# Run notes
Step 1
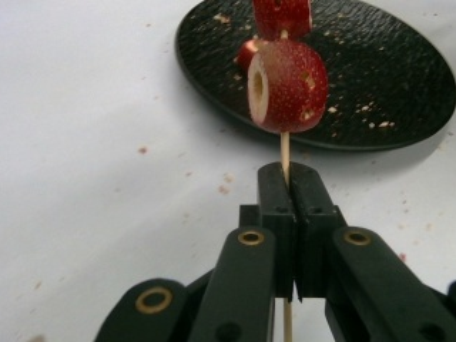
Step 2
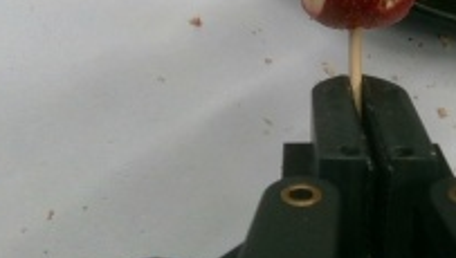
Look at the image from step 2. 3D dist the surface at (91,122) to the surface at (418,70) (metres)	0.116
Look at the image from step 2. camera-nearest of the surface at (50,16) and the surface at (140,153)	surface at (140,153)
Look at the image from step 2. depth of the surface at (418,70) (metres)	0.174
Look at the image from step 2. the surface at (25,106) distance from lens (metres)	0.166
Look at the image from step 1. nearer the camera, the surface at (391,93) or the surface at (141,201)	surface at (141,201)
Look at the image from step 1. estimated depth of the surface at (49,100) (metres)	0.208
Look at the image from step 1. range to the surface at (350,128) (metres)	0.185
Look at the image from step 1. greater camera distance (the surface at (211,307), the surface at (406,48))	surface at (406,48)
